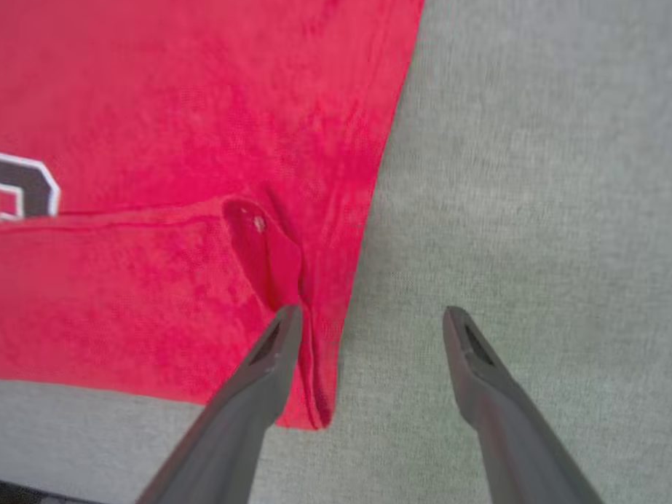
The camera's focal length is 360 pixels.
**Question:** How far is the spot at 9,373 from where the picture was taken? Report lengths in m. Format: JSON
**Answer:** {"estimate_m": 0.179}

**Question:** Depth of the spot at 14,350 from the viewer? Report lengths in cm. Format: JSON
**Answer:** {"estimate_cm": 17.6}

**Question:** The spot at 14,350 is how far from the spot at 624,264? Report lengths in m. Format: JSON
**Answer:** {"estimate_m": 0.276}

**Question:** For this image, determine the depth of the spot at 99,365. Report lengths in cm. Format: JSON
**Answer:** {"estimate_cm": 17.2}

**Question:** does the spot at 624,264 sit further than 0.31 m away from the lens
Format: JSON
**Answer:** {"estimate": false}

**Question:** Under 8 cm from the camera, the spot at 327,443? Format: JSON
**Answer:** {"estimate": false}

